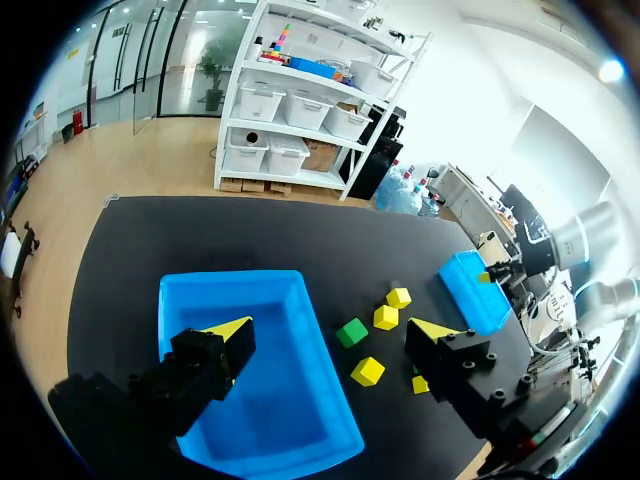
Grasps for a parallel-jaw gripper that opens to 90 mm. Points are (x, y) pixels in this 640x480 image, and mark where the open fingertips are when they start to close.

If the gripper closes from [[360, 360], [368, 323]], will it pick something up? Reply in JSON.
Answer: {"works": false, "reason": "slips"}

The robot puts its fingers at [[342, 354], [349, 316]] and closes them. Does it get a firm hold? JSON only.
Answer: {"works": true}

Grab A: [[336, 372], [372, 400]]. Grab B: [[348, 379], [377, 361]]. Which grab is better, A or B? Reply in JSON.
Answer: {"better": "B", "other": "slips"}

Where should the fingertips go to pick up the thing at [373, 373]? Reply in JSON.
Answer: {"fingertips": [[359, 398], [368, 349]]}

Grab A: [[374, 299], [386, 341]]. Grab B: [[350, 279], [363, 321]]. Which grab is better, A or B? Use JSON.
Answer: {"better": "A", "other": "misses"}

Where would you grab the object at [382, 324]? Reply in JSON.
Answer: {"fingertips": [[365, 310], [398, 329]]}

